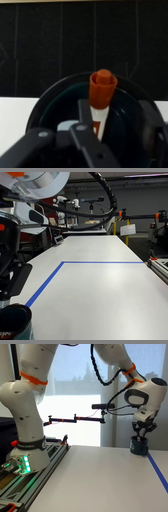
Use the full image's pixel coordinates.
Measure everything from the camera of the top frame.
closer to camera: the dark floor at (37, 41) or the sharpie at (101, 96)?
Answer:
the sharpie
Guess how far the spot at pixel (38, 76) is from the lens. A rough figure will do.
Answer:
1057 mm
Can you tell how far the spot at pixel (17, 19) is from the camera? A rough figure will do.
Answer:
1095 mm
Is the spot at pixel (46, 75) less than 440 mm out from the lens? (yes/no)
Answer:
no
